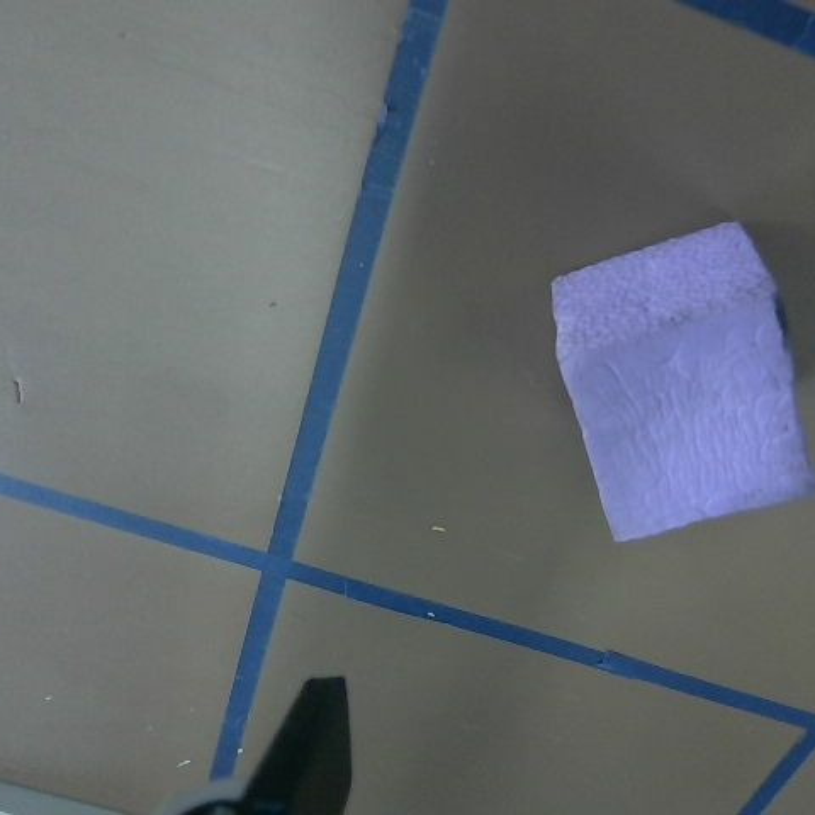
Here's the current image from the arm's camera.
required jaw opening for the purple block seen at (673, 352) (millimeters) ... 53
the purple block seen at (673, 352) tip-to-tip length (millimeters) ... 80
